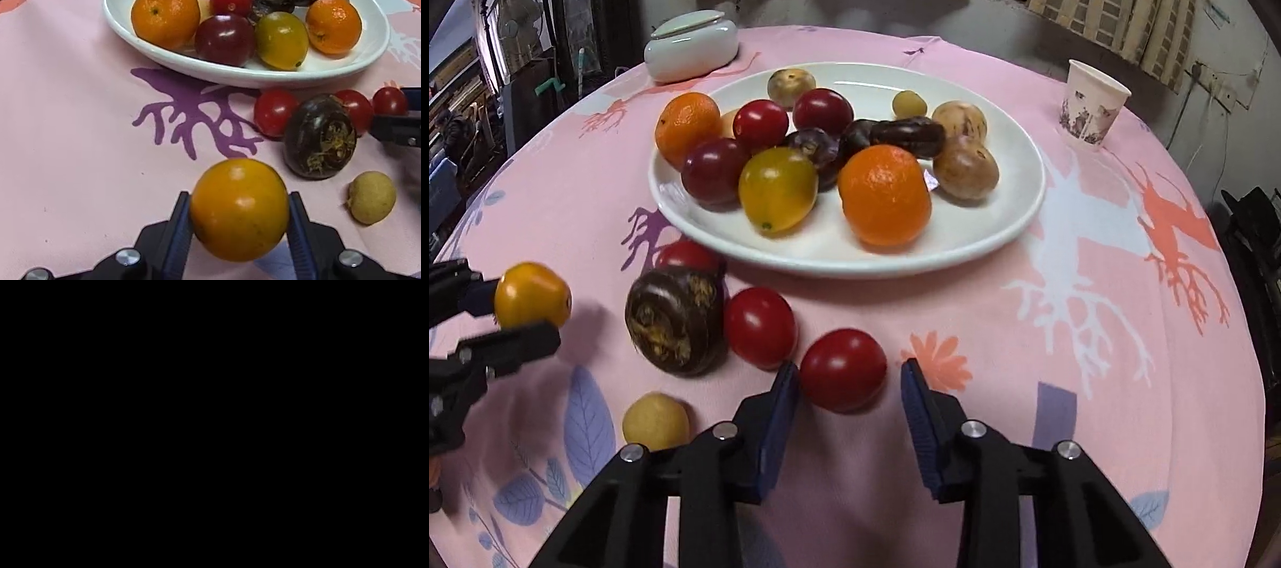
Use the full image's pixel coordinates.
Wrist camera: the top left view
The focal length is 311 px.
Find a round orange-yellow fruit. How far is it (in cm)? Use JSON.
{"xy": [239, 209], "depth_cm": 9.6}
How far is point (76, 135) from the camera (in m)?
0.171
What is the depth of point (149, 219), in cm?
14.7
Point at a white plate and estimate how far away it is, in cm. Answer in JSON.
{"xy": [339, 74], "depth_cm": 18.4}
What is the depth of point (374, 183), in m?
0.151
